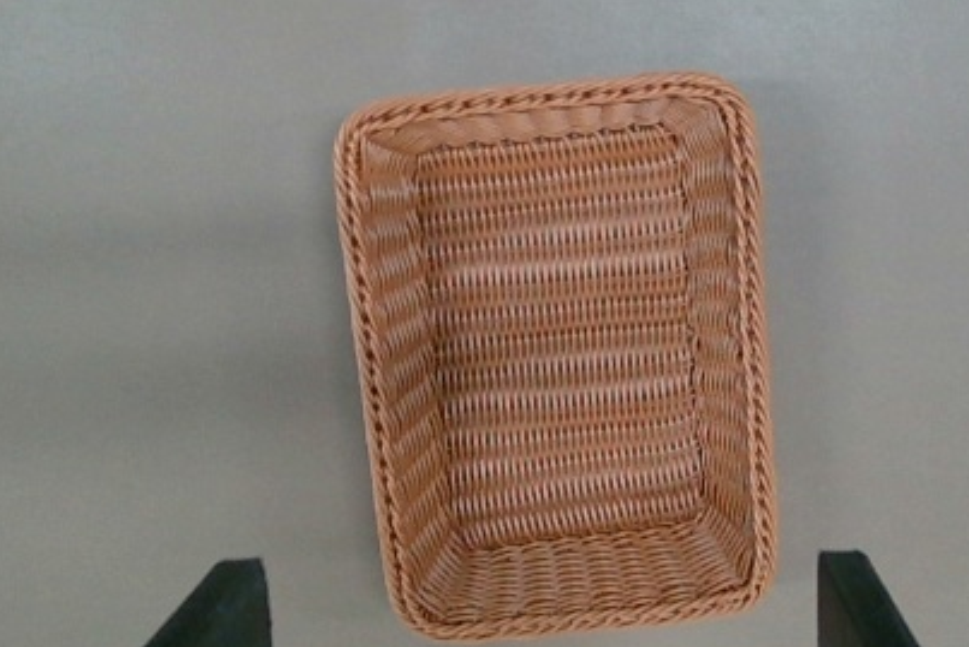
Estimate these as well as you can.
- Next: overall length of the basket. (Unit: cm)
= 33.7
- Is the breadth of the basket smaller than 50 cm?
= yes
